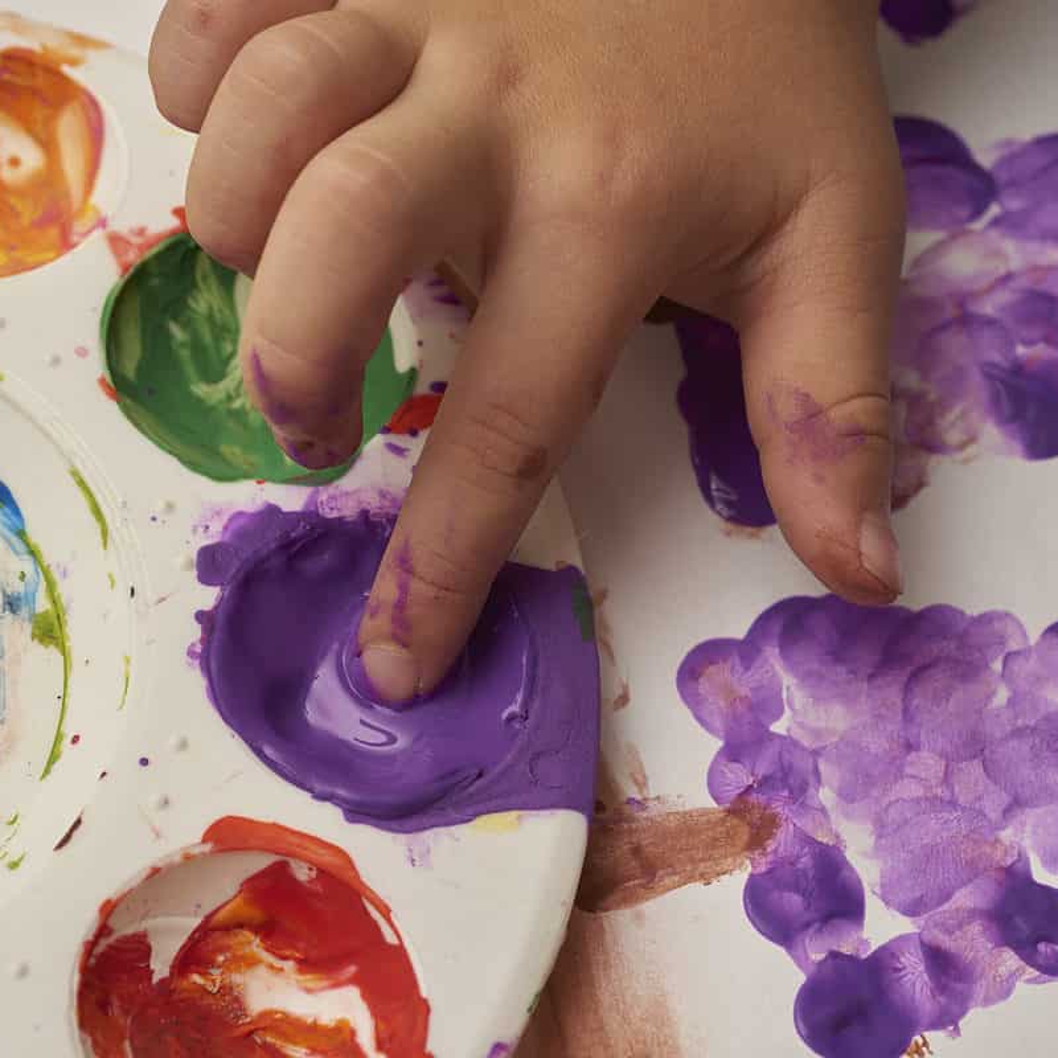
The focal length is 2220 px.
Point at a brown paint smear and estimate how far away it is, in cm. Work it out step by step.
Position in the image: (668, 852)
Edges: (581, 876), (778, 820)
Size in the image = sqrt((778 - 581)^2 + (876 - 820)^2) = 205 px
True size ≈ 2.3 cm
Distance from the camera = focal length * true size / size in the image = 2220 * 2.3 / 205 = 24.9 cm
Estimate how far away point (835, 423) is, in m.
0.23
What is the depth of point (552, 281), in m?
0.23
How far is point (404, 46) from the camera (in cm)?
22.6
